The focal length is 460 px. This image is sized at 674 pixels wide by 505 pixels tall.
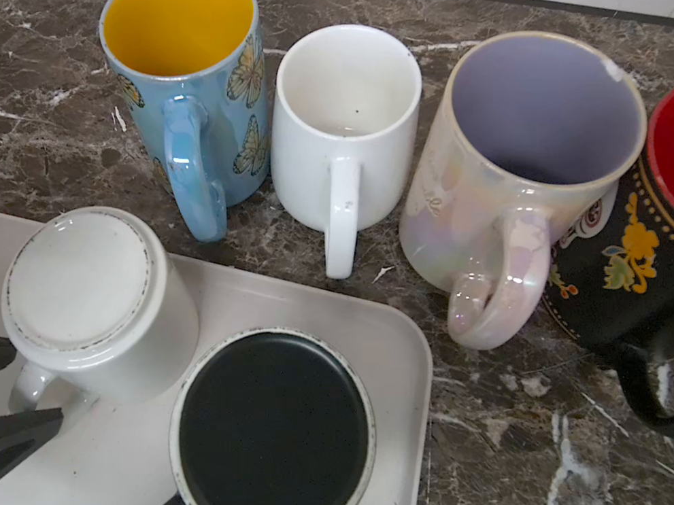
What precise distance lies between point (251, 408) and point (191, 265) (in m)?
0.14

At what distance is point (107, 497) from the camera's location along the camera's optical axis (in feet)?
0.77

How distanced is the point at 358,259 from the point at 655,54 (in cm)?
29.8

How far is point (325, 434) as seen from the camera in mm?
169

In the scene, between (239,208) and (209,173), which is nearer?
(209,173)

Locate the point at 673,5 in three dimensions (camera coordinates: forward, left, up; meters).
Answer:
(0.458, -0.286, 0.198)

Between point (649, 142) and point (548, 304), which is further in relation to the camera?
point (548, 304)

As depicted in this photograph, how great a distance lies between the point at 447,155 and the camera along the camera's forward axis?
226 mm

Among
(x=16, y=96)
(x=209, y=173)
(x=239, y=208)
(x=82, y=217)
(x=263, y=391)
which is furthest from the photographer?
(x=16, y=96)

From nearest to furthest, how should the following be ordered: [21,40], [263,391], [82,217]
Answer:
[263,391]
[82,217]
[21,40]

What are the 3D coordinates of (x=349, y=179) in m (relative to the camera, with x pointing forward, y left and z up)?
(0.250, -0.005, 0.035)

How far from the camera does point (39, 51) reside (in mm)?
381

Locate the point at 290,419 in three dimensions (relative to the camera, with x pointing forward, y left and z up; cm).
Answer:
(17.1, 1.9, -6.1)

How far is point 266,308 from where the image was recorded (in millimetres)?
290

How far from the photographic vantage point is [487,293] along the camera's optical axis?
277 mm

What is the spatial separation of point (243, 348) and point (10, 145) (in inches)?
11.55

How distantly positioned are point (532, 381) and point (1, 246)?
0.36 metres

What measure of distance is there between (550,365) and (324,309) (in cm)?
14.0

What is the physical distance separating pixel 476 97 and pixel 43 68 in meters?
0.35

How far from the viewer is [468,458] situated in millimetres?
264

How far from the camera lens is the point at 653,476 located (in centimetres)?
27.0

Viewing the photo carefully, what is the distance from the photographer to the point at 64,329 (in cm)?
19.3

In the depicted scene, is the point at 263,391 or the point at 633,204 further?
the point at 633,204
